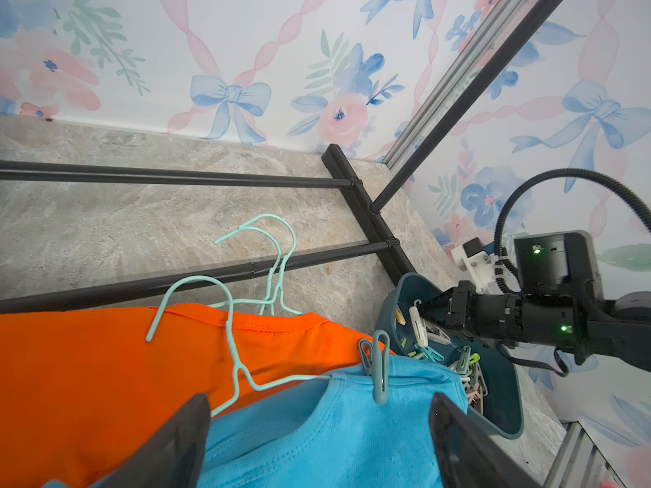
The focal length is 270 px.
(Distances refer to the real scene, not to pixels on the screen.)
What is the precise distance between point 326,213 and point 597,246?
524mm

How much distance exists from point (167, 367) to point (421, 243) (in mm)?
598

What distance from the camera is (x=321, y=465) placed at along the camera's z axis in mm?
182

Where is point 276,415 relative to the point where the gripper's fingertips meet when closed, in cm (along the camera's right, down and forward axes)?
(-3.5, 6.5, 10.2)

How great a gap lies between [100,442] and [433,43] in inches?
30.61

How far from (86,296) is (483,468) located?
0.326 meters

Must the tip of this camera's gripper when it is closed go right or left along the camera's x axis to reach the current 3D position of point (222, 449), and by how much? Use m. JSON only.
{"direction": "left", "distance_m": 0.065}

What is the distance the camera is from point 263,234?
44.3 cm

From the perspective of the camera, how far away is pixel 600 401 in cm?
54.7

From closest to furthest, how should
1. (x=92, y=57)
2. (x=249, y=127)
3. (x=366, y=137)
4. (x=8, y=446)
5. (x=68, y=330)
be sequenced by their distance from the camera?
(x=8, y=446)
(x=68, y=330)
(x=92, y=57)
(x=249, y=127)
(x=366, y=137)

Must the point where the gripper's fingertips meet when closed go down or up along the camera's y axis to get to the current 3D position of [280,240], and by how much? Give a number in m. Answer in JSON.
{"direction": "up", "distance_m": 0.057}

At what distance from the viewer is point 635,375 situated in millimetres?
508

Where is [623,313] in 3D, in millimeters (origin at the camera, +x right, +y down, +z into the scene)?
(291, 63, 271)

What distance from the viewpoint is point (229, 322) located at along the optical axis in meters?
0.220

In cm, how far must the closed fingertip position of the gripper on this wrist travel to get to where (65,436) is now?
15.3

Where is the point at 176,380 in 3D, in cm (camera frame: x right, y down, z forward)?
(-10.5, 8.9, 18.8)

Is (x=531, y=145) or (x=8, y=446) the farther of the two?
(x=531, y=145)

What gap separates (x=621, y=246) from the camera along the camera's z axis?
50.8cm

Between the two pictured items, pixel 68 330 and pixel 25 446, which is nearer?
pixel 25 446

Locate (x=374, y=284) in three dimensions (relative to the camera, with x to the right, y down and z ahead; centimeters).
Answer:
(9.0, 7.1, 51.0)

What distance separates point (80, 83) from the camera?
0.377 meters

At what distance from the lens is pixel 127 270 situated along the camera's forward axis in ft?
1.027

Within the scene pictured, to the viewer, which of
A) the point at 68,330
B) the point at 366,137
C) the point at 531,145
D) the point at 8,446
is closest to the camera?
the point at 8,446

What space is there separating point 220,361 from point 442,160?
2.402 ft

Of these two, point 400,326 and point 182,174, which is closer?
point 182,174

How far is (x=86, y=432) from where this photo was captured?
14.8 centimetres

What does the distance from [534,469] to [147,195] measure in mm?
725
